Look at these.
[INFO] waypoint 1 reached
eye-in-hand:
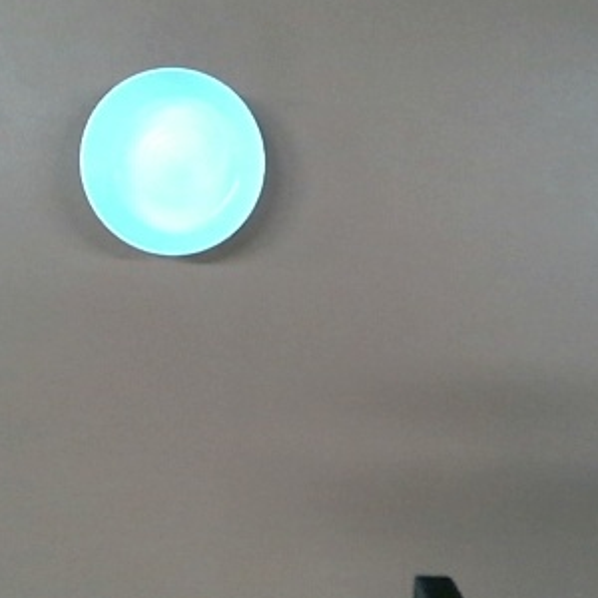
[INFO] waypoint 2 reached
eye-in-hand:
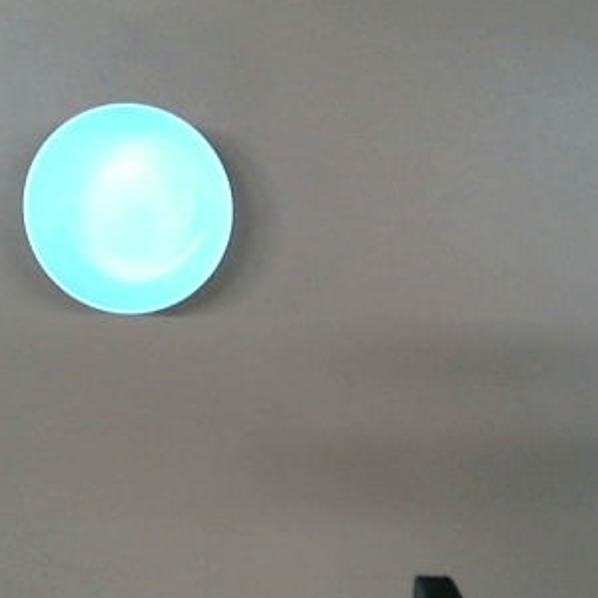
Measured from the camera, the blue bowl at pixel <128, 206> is 19 in away.
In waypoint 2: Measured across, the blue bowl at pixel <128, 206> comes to 5 in.
